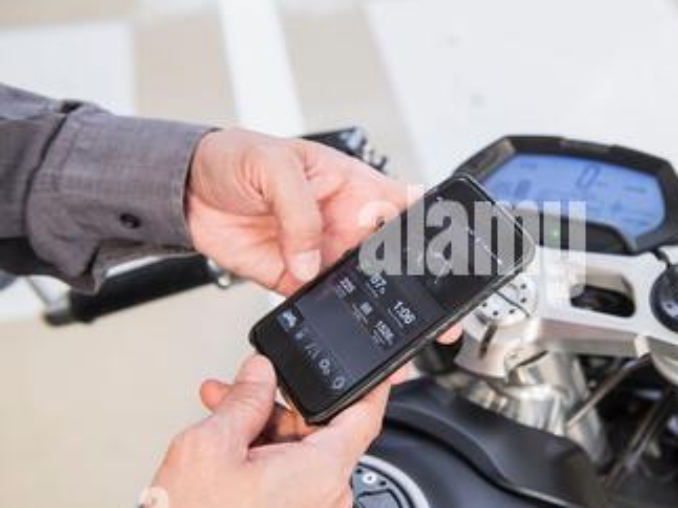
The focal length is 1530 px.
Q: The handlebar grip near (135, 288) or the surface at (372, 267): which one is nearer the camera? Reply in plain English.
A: Between the handlebar grip near (135, 288) and the surface at (372, 267), the one that comes first in depth is the surface at (372, 267).
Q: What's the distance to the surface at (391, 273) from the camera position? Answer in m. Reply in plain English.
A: From where the picture was taken, the surface at (391, 273) is about 0.896 m away.
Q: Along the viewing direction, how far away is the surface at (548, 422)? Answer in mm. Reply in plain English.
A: The distance between the lens and the surface at (548, 422) is 935 mm.
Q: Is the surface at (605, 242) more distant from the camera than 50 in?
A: No.
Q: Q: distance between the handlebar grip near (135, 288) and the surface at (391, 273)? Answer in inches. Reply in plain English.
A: The Euclidean distance from the handlebar grip near (135, 288) to the surface at (391, 273) measures 10.1 in.
